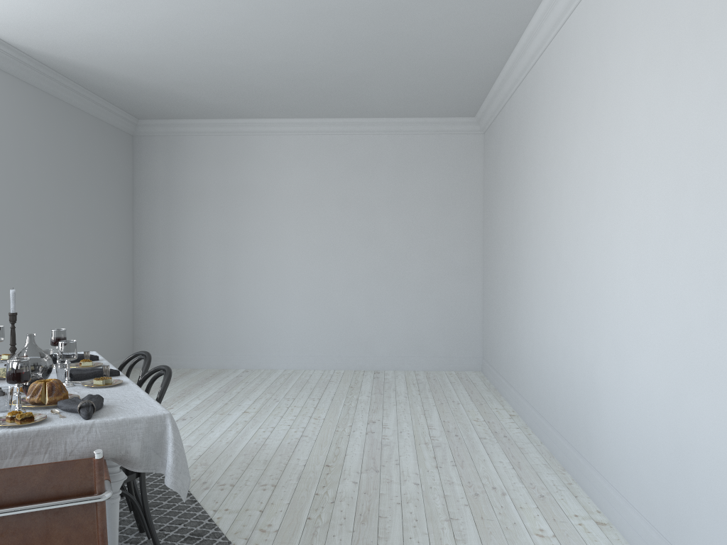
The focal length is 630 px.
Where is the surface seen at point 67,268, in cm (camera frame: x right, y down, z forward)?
(-321, -4, 682)

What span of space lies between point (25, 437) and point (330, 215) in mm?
6459

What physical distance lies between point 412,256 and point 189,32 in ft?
13.8

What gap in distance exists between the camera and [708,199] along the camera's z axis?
2484 millimetres

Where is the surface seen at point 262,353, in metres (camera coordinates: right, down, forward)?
(-1.37, 1.10, 8.52)

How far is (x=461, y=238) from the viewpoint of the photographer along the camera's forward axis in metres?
8.39

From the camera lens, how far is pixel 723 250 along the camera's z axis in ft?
7.78

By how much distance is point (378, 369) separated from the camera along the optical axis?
332 inches

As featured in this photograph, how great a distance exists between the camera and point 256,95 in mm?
7188

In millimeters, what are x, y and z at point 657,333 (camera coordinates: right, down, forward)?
(1377, 287, 2945)

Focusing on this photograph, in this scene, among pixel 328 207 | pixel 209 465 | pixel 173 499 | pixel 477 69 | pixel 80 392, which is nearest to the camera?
pixel 80 392

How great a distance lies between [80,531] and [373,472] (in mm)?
2538

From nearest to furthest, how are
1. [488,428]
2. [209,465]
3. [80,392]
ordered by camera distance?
[80,392] < [209,465] < [488,428]

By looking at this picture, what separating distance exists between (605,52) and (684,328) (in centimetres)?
182

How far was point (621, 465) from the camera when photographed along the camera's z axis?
3395 mm

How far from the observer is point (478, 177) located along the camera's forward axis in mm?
8370

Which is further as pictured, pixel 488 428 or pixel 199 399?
pixel 199 399

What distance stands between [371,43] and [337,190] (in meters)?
3.12

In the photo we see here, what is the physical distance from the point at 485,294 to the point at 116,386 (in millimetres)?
5937

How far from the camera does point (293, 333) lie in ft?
27.9

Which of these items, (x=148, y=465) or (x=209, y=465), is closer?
(x=148, y=465)

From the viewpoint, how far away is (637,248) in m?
3.19

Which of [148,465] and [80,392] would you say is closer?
[148,465]
